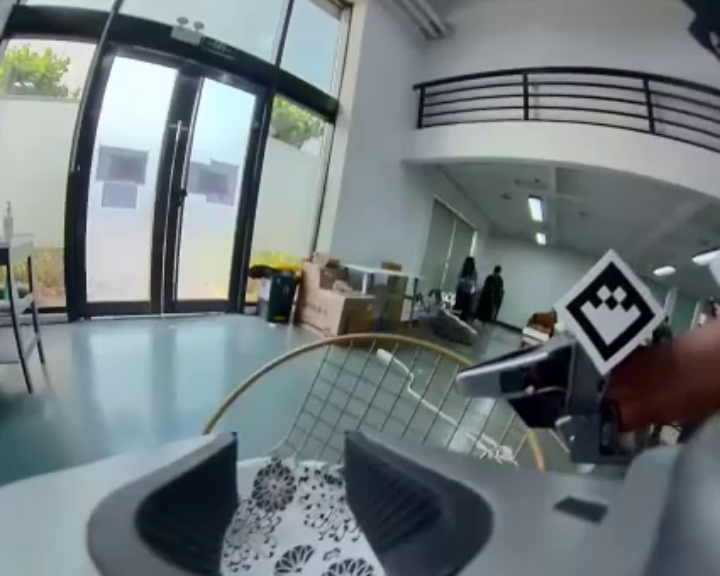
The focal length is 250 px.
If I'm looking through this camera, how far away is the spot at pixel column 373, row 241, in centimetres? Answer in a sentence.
The z-distance from the camera to the spot at pixel column 373, row 241 is 364.1 cm.
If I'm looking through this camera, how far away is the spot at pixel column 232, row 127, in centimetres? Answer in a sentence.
The z-distance from the camera to the spot at pixel column 232, row 127 is 210.3 cm.
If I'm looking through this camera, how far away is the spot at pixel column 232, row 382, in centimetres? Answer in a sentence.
The z-distance from the camera to the spot at pixel column 232, row 382 is 133.9 cm.
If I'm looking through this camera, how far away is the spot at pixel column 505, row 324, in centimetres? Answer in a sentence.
The z-distance from the camera to the spot at pixel column 505, row 324 is 733.6 cm.
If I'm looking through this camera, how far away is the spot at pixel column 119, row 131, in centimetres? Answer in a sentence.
The z-distance from the camera to the spot at pixel column 119, row 131 is 133.8 cm.
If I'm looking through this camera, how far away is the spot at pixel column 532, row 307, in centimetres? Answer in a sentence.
The z-distance from the camera to the spot at pixel column 532, row 307 is 688.6 cm.
